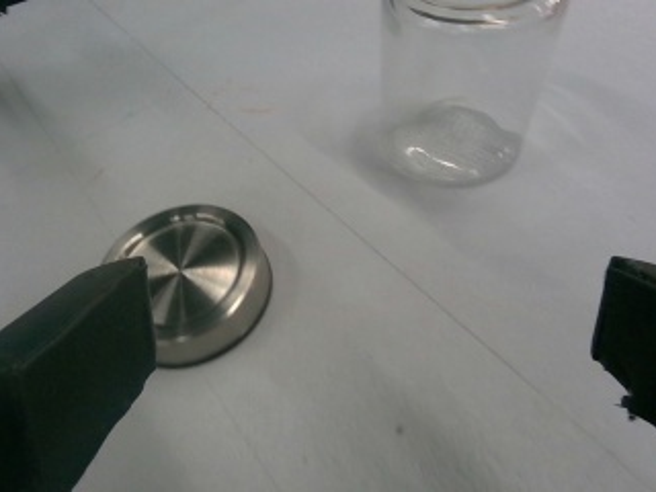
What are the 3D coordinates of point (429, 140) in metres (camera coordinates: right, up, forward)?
(0.057, 0.059, 0.248)

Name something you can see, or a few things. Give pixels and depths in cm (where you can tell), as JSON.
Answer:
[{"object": "lid", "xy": [195, 279], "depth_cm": 18.6}, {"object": "jar", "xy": [466, 87]}]

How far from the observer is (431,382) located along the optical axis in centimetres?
16.8

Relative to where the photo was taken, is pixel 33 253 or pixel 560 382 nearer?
pixel 560 382

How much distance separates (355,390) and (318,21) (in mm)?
291

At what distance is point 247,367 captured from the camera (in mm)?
179

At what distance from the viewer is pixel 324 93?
287mm

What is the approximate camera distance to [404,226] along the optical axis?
21.4cm

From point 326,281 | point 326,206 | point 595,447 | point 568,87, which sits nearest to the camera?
point 595,447

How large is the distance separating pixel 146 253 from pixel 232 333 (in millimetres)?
56

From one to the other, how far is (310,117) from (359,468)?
19.7 cm

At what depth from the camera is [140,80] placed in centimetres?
31.7

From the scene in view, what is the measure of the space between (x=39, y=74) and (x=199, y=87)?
0.135 meters

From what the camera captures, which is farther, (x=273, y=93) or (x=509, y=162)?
(x=273, y=93)

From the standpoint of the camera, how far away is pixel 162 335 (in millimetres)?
174

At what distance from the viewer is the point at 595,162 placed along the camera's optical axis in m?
0.228

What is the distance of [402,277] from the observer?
197 mm

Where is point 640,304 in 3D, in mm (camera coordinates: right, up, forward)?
(55, -10, 77)
